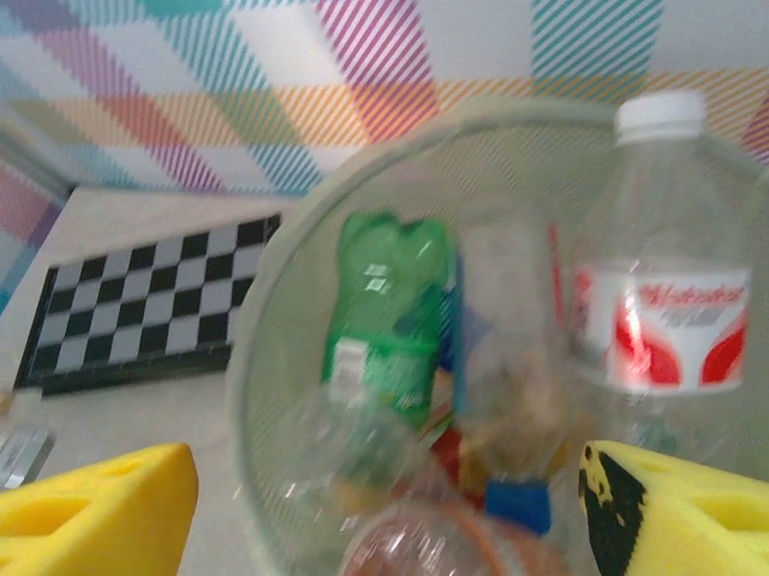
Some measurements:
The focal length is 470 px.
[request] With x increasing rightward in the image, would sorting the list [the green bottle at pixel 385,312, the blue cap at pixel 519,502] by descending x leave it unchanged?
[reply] no
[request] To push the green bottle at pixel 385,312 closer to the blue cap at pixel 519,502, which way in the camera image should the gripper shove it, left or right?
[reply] right
